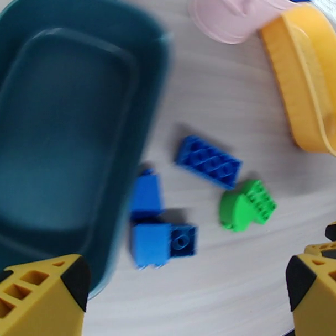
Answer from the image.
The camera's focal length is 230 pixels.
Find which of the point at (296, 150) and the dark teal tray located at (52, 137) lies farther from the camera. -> The point at (296, 150).
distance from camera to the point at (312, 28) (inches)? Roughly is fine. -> ~11 inches.
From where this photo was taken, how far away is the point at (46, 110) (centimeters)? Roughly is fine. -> ~19 centimeters.
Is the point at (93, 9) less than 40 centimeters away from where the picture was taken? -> Yes.
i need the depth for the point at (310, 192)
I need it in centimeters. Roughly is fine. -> ~32 centimeters.
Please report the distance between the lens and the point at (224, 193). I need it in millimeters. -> ~254 millimeters.
